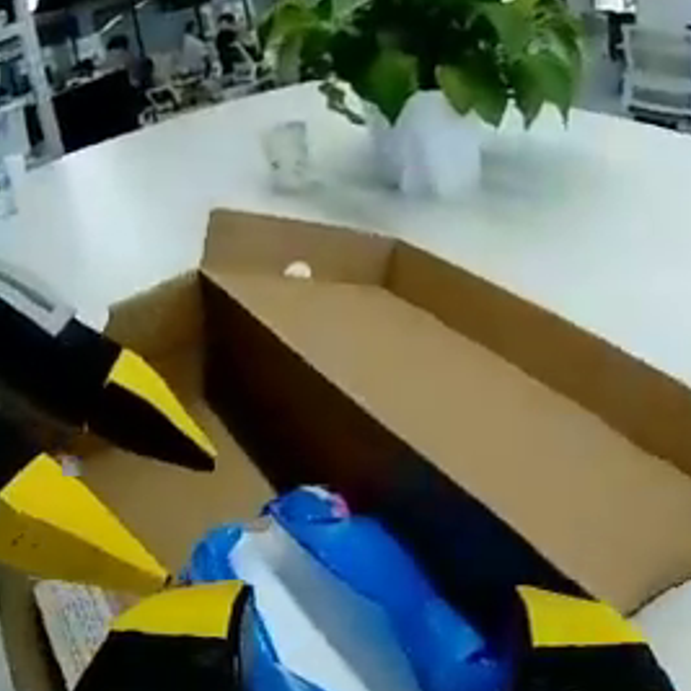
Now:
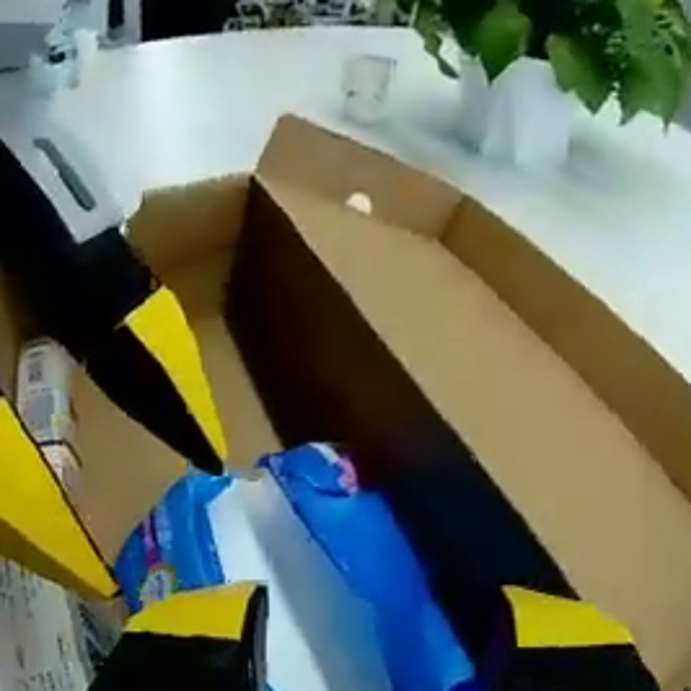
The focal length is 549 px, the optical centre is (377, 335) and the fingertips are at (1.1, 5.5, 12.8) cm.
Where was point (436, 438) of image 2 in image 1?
[409, 463]
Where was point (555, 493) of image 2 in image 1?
[525, 484]
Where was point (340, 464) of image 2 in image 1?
[331, 499]
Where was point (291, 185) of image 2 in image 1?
[234, 270]
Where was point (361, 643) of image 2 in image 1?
[381, 639]
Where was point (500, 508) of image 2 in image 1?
[464, 501]
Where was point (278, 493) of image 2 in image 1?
[284, 534]
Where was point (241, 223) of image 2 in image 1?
[202, 318]
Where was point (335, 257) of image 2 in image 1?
[286, 326]
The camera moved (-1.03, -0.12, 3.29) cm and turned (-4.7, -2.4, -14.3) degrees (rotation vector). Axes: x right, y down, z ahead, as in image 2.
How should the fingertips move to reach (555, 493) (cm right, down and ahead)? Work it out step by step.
Match in image 1: (525, 484)
Lens distortion: too large to triangulate
Depth by eye: about 15.1 cm
Right of the camera: about 5.2 cm
Down from the camera: about 4.6 cm
From the fingertips = (right, down, depth) - fingertips = (5.2, 4.6, 15.1) - (1.1, 5.5, 12.8) = (4.1, -0.9, 2.3) cm
Between the fingers? no
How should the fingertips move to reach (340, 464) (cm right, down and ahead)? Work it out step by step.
Match in image 1: (331, 499)
Lens distortion: too large to triangulate
Depth by eye: about 19.0 cm
Right of the camera = (x - centre x) * depth / focal length = (340 - 377) * 19.0 / 549 = -1.3 cm
Down from the camera = (y - centre y) * depth / focal length = (464 - 335) * 19.0 / 549 = 4.5 cm
From the fingertips = (right, down, depth) - fingertips = (-1.3, 4.5, 19.0) - (1.1, 5.5, 12.8) = (-2.4, -1.0, 6.2) cm
Between the fingers? no
